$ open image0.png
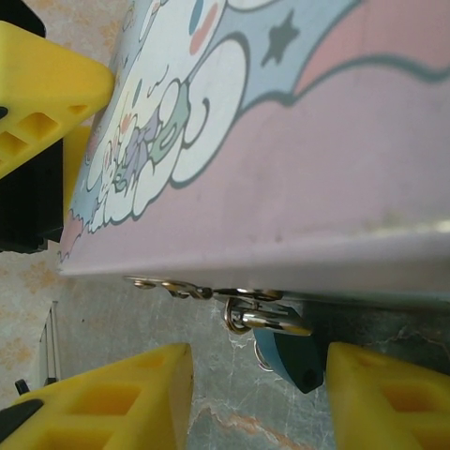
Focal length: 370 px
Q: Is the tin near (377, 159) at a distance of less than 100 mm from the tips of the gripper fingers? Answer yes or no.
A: Yes.
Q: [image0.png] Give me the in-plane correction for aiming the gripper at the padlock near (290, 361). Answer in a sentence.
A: That's 9 mm to the right and 7 mm down.
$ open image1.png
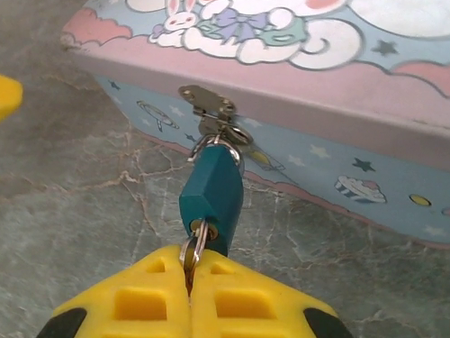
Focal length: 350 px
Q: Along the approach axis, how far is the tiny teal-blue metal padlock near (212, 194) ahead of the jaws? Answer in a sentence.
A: The tiny teal-blue metal padlock near (212, 194) is 14 mm ahead.
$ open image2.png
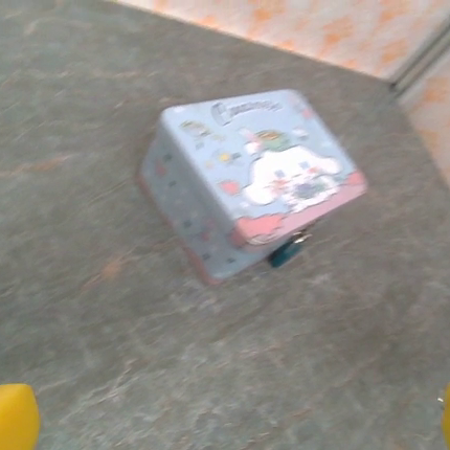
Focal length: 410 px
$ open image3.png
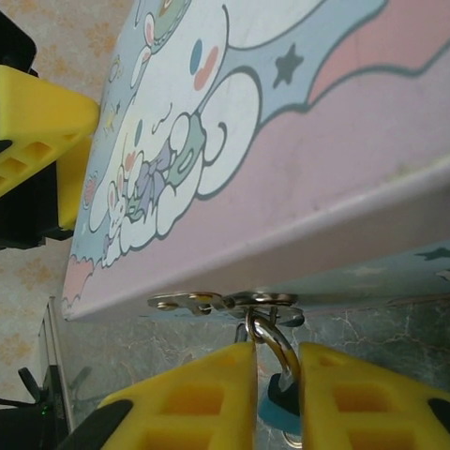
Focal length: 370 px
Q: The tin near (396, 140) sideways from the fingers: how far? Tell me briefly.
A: Roughly 10 mm to the right for the tin near (396, 140).
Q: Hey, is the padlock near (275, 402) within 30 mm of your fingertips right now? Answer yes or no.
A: Yes.
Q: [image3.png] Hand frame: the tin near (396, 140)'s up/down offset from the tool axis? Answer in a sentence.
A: That's 65 mm up, gripper frame.
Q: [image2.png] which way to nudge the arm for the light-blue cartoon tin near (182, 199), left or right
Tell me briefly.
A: Left, as far as I can tell.
